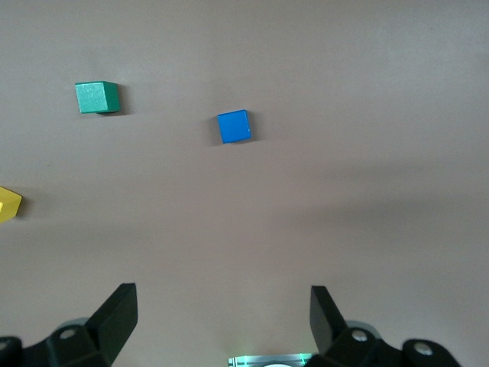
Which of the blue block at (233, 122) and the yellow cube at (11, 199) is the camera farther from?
Farther: the yellow cube

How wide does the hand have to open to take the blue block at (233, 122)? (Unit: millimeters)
I'd put it at 48 mm.

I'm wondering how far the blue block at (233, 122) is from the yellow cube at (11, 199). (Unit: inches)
18.0 in

